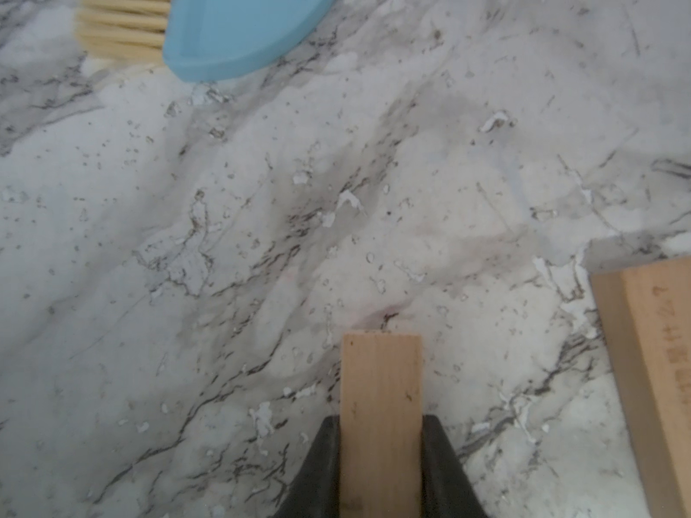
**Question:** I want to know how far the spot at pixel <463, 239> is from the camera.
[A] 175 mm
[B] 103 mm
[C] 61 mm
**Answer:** [B]

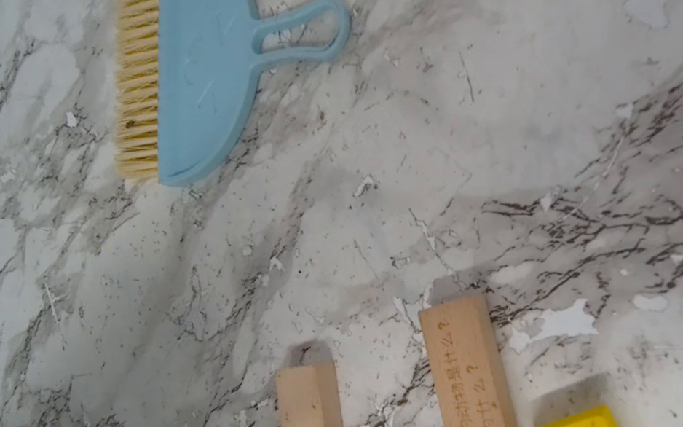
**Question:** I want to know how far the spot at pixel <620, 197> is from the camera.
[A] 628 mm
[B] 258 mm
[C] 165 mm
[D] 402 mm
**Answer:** [C]

